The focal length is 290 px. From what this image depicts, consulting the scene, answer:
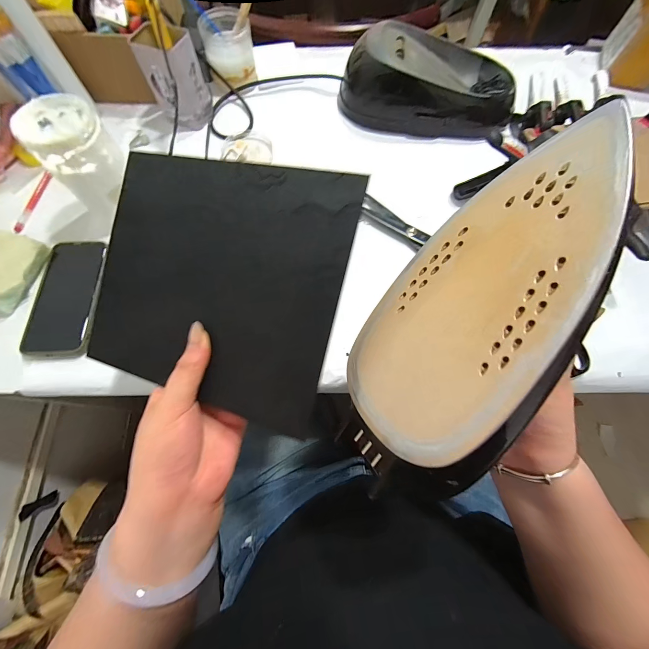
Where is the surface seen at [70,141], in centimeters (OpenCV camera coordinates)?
(-27.9, -20.1, 31.7)

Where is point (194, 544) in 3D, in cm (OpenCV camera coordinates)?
(-9.7, 16.5, 21.6)

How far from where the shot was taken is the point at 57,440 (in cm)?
66.1

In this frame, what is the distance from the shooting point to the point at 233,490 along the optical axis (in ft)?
1.502

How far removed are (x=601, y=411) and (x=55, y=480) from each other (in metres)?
1.917

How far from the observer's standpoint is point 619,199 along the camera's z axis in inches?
5.17

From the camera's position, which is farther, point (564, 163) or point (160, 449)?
point (160, 449)

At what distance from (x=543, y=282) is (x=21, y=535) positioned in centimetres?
94.8

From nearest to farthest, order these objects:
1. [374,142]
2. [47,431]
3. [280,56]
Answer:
[374,142] → [280,56] → [47,431]

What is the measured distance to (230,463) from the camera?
0.769 feet

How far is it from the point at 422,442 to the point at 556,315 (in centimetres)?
9.3

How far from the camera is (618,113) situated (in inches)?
5.57

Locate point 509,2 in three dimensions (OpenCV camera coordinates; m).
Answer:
(0.819, -1.422, 1.276)

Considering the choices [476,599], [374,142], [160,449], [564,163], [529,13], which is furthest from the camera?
[529,13]

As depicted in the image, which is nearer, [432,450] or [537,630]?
[432,450]

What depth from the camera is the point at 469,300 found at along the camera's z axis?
0.548 feet

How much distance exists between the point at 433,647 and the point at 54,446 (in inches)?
32.27

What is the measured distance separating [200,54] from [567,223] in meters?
0.674

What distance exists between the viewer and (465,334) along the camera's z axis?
16.4 cm

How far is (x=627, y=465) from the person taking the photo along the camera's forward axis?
3.322ft

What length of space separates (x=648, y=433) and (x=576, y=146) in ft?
5.435

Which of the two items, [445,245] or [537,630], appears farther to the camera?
[537,630]

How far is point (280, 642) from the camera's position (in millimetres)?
218
